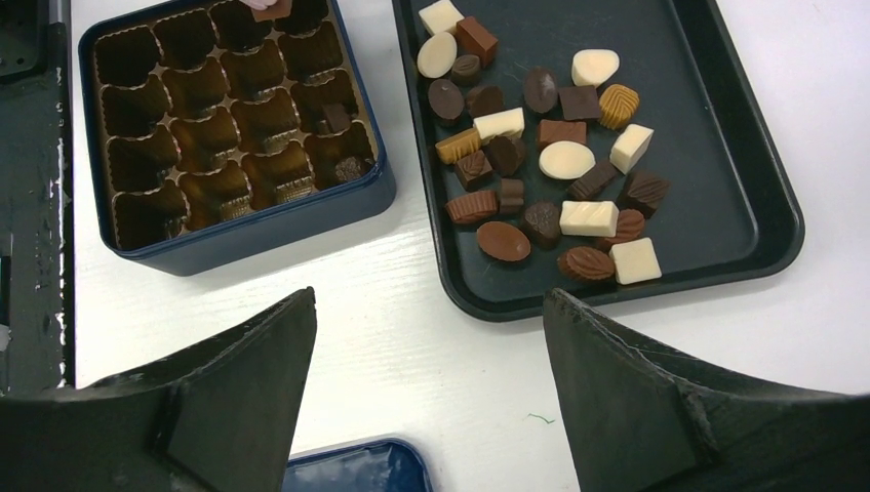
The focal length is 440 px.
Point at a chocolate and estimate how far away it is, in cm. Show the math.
Position in the image: (503, 241)
Edges: (478, 229), (528, 254)
Span in pixels = √((528 − 478)² + (254 − 229)²) = 56 px
True span ≈ 3.8 cm
Distance = focal length × true span / span in pixels = 440 × 3.8 / 56 = 29.9 cm
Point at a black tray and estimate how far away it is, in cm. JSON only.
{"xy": [726, 226], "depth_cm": 31.2}
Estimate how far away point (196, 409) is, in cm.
7.4
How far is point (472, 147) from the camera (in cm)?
31.9
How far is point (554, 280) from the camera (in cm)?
30.8
